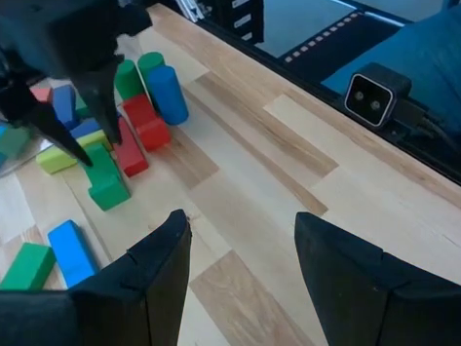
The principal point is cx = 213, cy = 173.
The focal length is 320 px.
<question>If the gripper had to move its fingertip point to the blue cylinder, what x, y, z displacement in mm along the camera axes (x right, y down, z forward) would that be?</question>
<answer>(-60, -103, 219)</answer>
